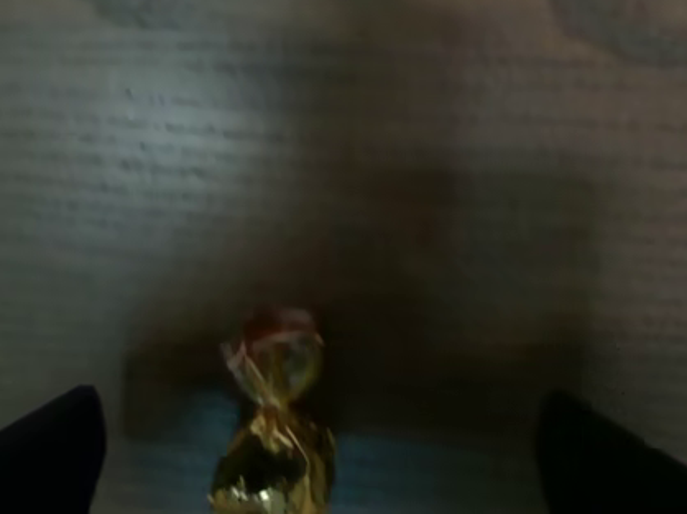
Measured from the fingertips, the gold-wrapped candy is 0.018 metres away.
